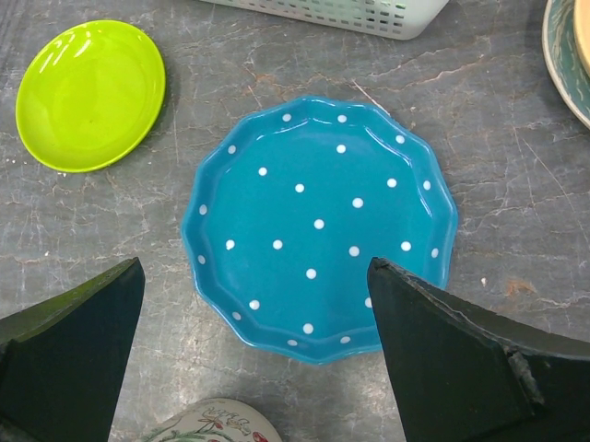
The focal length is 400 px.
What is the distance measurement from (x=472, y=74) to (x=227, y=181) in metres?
0.21

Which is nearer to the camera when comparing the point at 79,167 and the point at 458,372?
the point at 458,372

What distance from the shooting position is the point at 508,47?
0.33 m

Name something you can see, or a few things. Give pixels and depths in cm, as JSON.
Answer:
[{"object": "blue dotted plate", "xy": [318, 226], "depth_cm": 30.5}]

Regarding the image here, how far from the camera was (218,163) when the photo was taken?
0.32m

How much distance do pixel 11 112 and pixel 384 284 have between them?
0.41 m

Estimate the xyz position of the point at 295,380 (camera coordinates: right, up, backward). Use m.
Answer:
(0.000, -0.118, -0.293)

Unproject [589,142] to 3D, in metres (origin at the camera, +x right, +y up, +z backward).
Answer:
(0.213, 0.057, -0.308)

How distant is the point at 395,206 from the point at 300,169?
0.251 ft

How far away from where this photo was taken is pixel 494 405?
0.243 feet

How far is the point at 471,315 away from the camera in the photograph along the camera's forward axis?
9.4cm

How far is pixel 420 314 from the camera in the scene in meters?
0.10

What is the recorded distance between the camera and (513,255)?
0.30m

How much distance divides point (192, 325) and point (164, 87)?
0.20 m

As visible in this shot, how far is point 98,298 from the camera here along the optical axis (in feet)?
0.34

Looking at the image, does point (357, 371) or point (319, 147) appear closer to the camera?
point (357, 371)

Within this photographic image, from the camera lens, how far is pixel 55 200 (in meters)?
0.35

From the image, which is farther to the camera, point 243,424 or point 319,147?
point 319,147
